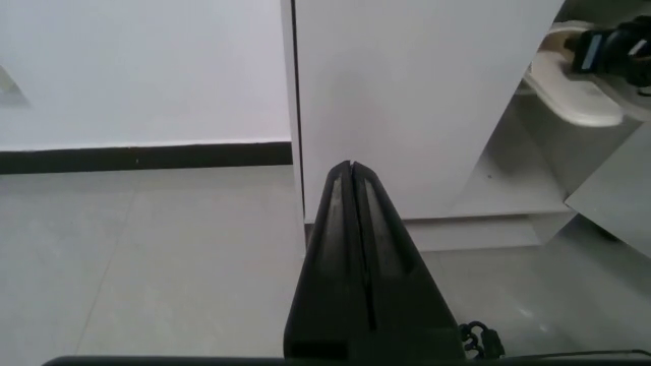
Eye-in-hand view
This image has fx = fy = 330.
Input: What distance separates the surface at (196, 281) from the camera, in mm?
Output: 561
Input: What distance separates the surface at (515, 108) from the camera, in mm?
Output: 644
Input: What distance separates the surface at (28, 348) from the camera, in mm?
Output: 494
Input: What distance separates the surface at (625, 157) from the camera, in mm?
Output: 424
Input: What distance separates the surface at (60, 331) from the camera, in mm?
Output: 508
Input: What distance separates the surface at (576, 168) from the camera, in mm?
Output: 500
